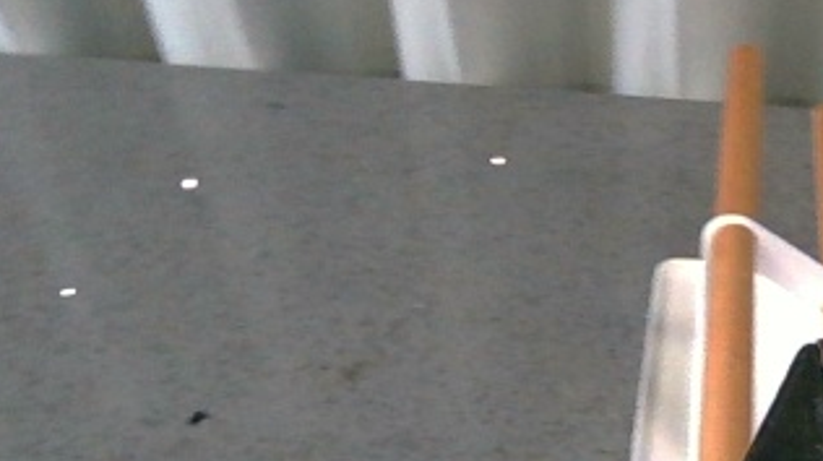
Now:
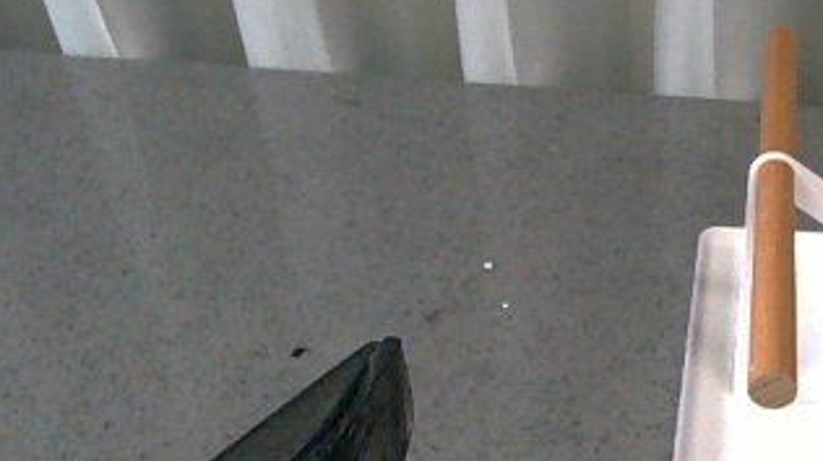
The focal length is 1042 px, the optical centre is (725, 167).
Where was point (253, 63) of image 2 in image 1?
[168, 60]
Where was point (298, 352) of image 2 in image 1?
[196, 419]
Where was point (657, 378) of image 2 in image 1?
[605, 447]
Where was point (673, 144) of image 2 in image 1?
[631, 155]
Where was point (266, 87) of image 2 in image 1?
[180, 88]
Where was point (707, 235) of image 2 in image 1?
[664, 268]
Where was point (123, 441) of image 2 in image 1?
out of view
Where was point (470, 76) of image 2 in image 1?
[408, 74]
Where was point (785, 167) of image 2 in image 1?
[744, 233]
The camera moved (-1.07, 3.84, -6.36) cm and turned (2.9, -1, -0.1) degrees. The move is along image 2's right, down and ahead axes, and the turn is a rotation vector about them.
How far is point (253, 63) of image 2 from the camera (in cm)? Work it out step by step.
Same point in image 1: (168, 60)
Lens distortion: small
Corrected for the turn = (168, 60) rotated by (-2.9, 1, 0.1) degrees = (193, 113)
Disparity in x = 193 - 253 = -60 px
Pixels from centre = 193 - 725 = -532 px
Depth = (focal length * move right - pixels from centre * move ahead) / disparity = (1042 * (-1.07) - (-532) * (-6.36)) / (-60) = (-1114.94 - 3383.52) / (-60) = -4498.46 / (-60) = 75.0 cm
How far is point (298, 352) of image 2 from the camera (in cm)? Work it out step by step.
Same point in image 1: (196, 419)
Lens distortion: small
Corrected for the turn = (196, 419) rotated by (-2.9, 1, 0.1) degrees = (211, 472)
Disparity in y = 472 - 352 = 120 px
Pixels from centre = 472 - 167 = 305 px
Depth = (focal length * move down - pixels from centre * move ahead) / disparity = (1042 * 3.84 - 305 * (-6.36)) / 120 = (4001.28 - (-1939.8)) / 120 = 5941.08 / 120 = 49.5 cm
